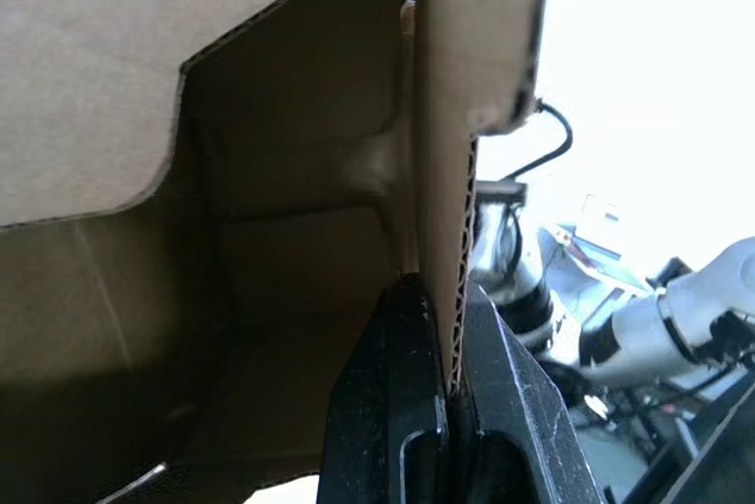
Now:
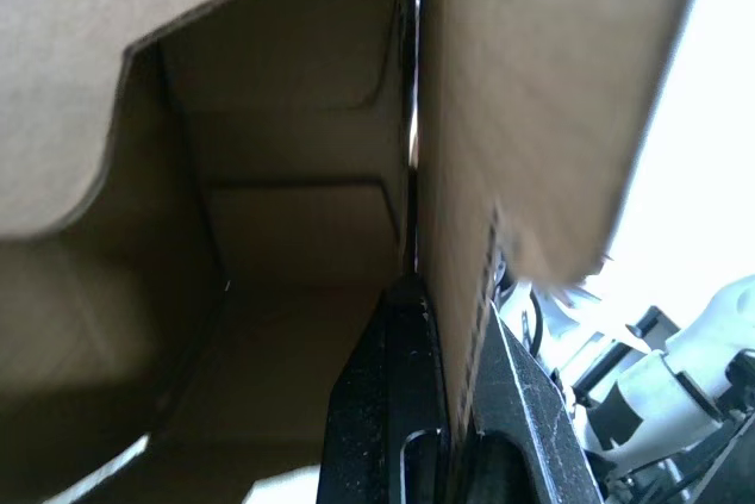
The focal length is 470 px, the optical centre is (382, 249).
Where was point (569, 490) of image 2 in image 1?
on the gripper
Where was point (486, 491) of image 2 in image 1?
on the gripper
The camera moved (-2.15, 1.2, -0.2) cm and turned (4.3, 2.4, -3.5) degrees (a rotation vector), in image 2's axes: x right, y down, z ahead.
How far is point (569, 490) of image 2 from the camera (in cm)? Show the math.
Match in image 1: it moves with the camera, so can't triangulate
Depth by eye ≈ 5.3 cm
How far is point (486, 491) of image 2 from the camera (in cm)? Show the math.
Match in image 1: it moves with the camera, so can't triangulate
Depth by eye ≈ 6.0 cm
